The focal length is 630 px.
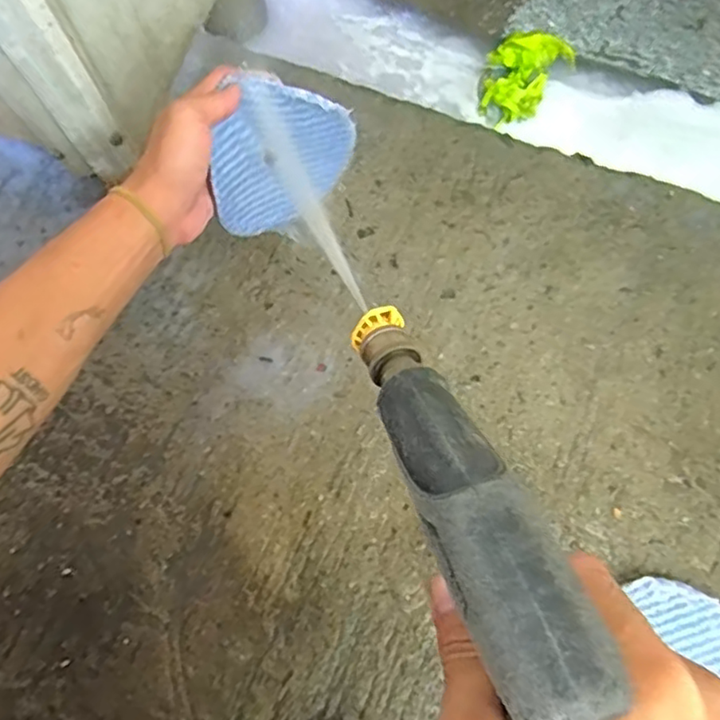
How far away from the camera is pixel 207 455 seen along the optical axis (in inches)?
22.09

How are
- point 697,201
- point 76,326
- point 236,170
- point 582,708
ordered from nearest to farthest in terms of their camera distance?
point 582,708 → point 76,326 → point 236,170 → point 697,201

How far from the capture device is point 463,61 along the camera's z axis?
762 mm

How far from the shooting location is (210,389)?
572 mm

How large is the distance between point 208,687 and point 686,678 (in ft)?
1.483

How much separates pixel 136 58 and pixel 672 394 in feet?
1.857

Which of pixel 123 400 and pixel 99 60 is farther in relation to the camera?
pixel 123 400

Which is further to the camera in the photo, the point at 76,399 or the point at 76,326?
the point at 76,399

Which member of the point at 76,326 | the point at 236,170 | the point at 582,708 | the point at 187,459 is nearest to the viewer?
the point at 582,708

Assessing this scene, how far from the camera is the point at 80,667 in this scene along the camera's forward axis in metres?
0.517

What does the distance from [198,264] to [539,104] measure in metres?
0.451

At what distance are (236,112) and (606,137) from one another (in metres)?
0.491

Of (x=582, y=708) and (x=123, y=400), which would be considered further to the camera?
(x=123, y=400)

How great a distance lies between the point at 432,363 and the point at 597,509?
0.194 meters

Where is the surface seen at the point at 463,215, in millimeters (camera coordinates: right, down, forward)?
(102, -142, 617)

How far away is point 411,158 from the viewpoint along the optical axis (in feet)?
2.065

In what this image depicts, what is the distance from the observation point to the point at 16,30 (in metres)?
0.398

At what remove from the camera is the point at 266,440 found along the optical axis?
0.564 meters

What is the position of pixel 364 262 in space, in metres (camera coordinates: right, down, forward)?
(0.004, -0.094, 0.604)

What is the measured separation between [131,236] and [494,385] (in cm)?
33.8

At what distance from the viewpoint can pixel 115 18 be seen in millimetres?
502

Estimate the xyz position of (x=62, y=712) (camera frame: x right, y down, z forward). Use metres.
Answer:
(-0.241, 0.286, 0.508)

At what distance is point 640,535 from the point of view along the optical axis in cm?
54.6
